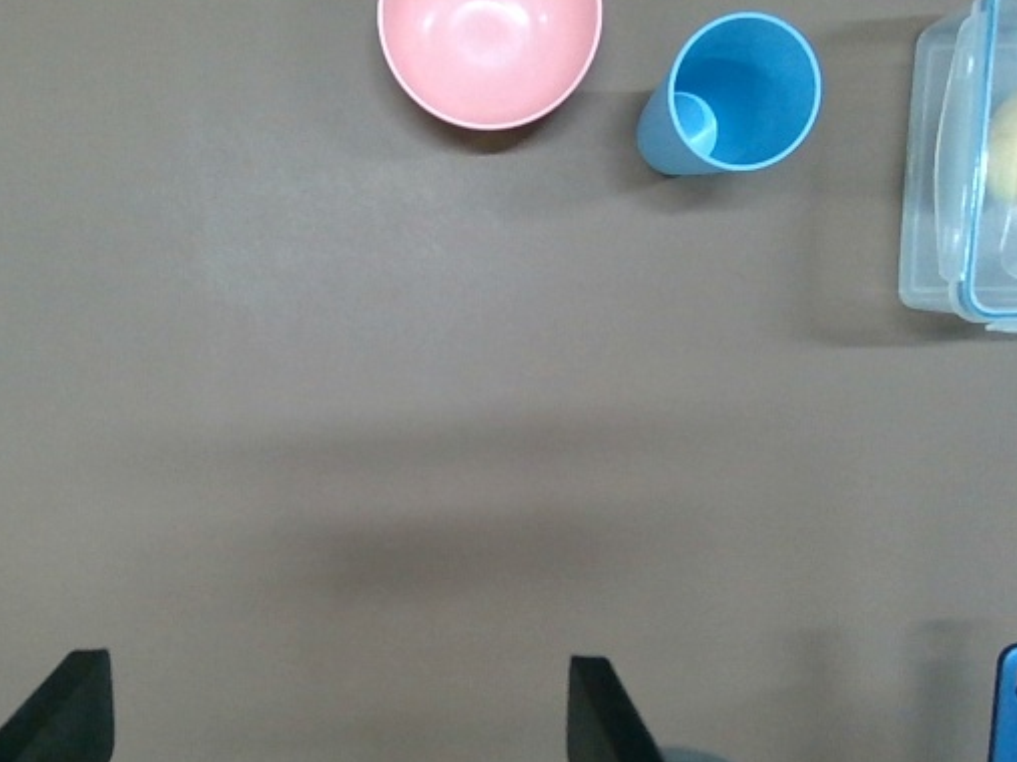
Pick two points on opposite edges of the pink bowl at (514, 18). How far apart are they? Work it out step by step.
Real span ≈ 13.5 cm
Edge pixels: (378, 18), (600, 18)
Span in pixels = 600 - 378 = 222 px
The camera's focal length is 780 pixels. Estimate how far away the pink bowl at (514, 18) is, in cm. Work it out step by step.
Distance = focal length · real span / span in pixels = 780 · 13.5 / 222 = 47.4 cm
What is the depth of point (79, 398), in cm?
54.8
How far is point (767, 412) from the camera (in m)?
0.546
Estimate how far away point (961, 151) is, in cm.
46.7
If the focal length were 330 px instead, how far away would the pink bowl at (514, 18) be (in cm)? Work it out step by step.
Distance = focal length · real span / span in pixels = 330 · 13.5 / 222 = 20.1 cm
